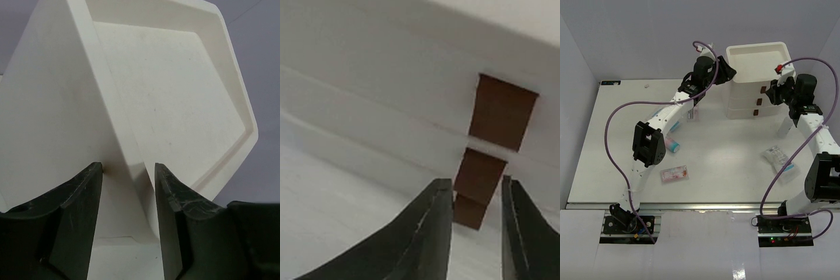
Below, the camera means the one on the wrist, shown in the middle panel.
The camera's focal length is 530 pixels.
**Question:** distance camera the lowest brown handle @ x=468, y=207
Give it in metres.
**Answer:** 0.305

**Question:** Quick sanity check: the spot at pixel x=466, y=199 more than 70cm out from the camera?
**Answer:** No

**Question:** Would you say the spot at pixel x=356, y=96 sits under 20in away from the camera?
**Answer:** Yes

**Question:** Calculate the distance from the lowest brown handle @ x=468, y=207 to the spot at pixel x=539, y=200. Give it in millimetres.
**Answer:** 49

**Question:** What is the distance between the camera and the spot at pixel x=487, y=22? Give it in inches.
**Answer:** 5.4

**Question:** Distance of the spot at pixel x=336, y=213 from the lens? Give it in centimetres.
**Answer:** 37.3

